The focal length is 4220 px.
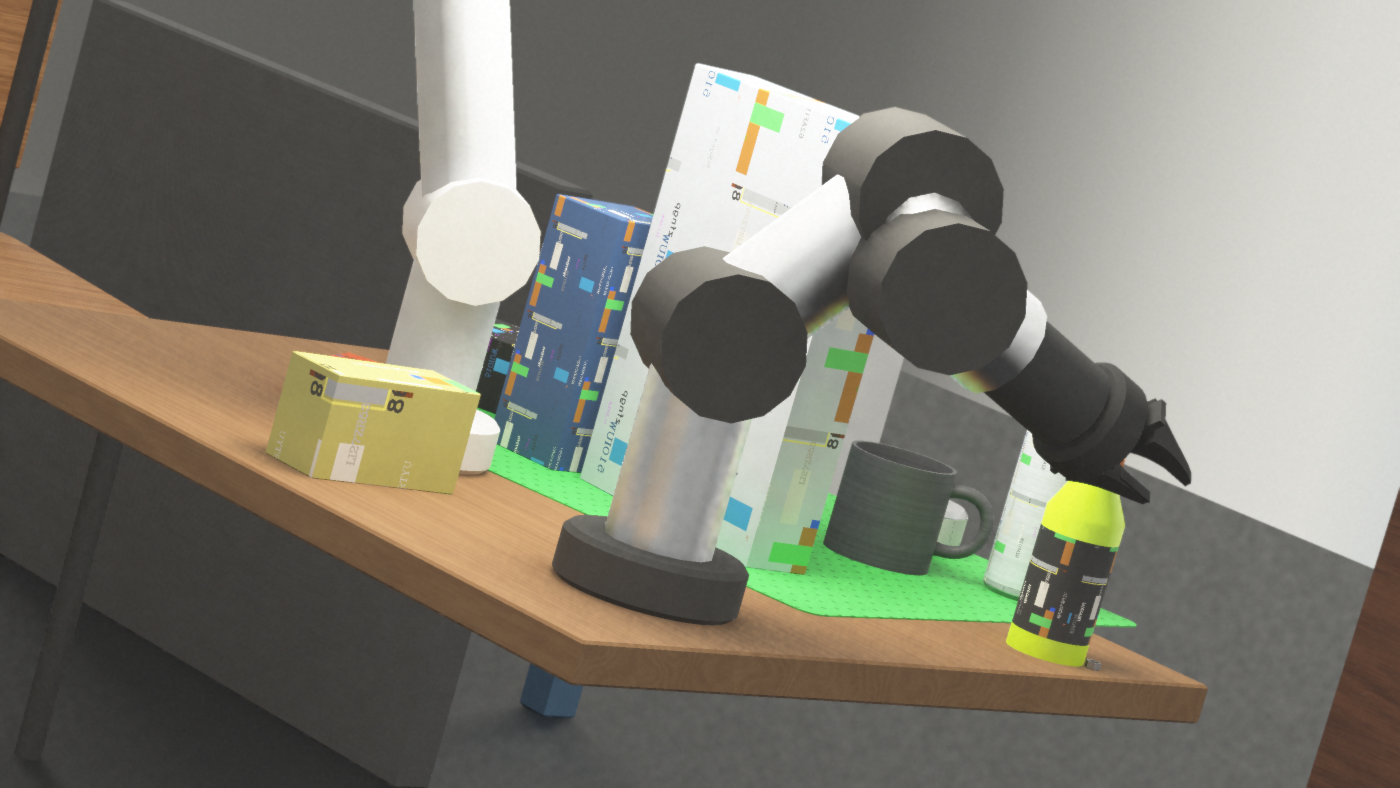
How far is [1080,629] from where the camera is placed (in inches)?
113.94

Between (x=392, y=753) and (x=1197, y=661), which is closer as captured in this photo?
(x=392, y=753)

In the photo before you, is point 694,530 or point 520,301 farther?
point 520,301

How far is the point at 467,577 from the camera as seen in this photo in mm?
2631

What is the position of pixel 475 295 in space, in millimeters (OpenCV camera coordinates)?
(-156, -68, 2932)

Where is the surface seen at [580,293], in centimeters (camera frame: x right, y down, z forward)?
(-8.7, -7.3, 306.9)

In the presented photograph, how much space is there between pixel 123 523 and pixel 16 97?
64.8cm

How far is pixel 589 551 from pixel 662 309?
16.1 cm

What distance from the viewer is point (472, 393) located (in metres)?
2.868

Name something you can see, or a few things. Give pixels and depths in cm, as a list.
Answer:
- mug [899, 510]: 304.8 cm

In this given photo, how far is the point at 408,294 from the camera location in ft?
9.725

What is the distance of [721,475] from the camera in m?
2.692

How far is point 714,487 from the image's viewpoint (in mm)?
2692

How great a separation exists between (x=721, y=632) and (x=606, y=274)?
44.8 cm

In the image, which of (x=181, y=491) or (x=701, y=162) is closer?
(x=701, y=162)

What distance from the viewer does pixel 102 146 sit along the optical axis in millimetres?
5025

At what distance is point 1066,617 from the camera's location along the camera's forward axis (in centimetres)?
288.8

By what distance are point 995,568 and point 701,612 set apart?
0.459m
